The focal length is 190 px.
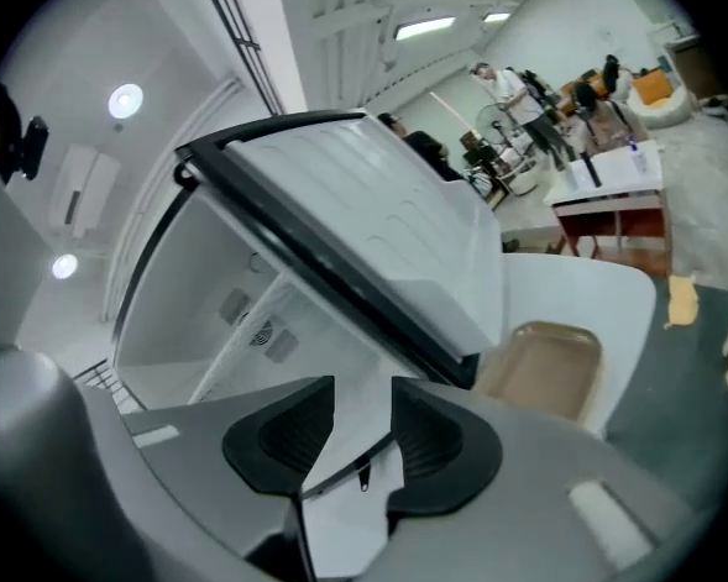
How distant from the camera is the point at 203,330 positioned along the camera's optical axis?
0.372 meters

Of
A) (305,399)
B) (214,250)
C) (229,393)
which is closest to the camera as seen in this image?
(305,399)

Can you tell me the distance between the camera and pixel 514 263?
33.6 centimetres

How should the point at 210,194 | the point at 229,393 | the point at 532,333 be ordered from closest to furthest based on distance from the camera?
the point at 210,194
the point at 532,333
the point at 229,393

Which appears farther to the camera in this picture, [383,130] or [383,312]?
[383,130]

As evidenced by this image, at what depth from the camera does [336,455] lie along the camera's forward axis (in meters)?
0.264

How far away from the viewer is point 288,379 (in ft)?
1.369

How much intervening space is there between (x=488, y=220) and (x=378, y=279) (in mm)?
334

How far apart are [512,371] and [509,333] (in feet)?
0.221

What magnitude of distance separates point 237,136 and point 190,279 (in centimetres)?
26.1

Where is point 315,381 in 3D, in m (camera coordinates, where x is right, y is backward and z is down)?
(-0.025, -0.089, 0.047)

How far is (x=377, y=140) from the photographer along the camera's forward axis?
32.0 centimetres

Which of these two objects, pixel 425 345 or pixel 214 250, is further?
pixel 214 250

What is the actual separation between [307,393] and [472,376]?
0.749ft

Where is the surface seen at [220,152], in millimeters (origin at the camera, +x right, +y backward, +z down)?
(-147, -135, -142)

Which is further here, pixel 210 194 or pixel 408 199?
pixel 408 199

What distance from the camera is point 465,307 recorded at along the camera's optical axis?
0.164 metres

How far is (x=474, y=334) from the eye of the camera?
0.574ft

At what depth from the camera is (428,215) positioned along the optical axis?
30.3cm

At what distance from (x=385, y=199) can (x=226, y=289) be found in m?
0.392

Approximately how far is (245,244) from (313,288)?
0.884 feet

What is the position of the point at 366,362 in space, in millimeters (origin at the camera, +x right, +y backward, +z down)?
(6, -436, 174)

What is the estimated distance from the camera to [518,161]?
2.344 metres
